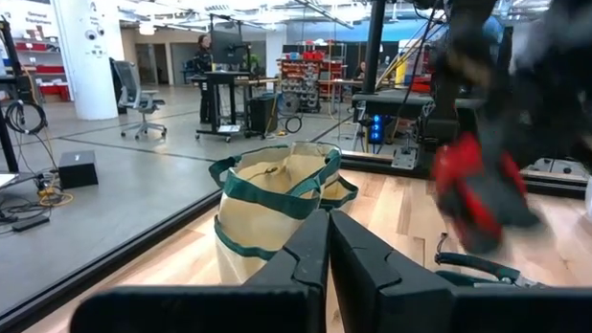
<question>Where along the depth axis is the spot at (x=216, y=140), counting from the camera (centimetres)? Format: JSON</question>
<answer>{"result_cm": 386}</answer>
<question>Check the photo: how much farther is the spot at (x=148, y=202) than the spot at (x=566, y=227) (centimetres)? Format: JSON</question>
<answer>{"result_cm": 182}</answer>
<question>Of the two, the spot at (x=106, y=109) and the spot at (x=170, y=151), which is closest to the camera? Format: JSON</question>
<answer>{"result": "spot at (x=170, y=151)"}</answer>
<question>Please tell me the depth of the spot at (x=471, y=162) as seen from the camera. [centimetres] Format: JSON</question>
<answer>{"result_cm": 26}</answer>
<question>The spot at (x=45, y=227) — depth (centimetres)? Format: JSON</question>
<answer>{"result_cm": 203}</answer>
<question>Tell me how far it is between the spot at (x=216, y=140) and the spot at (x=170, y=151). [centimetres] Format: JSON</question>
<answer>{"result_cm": 61}</answer>
